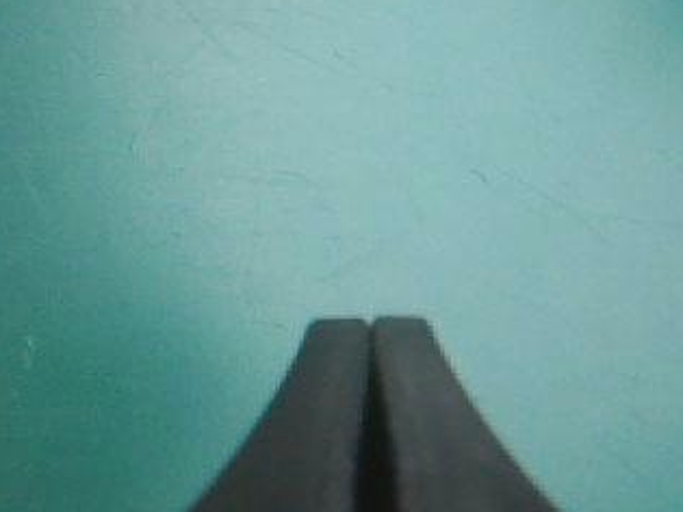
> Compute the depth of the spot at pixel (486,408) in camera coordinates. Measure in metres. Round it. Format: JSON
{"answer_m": 0.35}
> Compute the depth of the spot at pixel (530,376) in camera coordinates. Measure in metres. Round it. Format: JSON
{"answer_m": 0.35}
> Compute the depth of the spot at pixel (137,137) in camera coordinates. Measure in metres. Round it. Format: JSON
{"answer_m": 0.33}
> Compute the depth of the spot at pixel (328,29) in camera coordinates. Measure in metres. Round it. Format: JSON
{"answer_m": 0.35}
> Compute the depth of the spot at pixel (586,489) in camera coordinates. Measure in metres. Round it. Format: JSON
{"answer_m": 0.35}
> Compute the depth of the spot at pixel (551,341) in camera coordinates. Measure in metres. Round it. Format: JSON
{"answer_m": 0.35}
